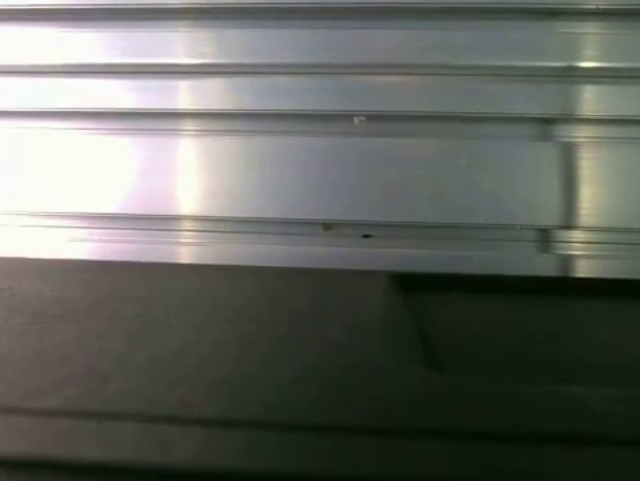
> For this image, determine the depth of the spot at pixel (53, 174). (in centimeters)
23.5
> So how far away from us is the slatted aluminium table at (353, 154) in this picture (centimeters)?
21.8
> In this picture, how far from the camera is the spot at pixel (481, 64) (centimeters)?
19.8
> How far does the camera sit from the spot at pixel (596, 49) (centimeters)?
19.1
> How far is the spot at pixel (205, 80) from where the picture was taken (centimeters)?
21.1
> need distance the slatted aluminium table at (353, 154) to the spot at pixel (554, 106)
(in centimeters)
8.0
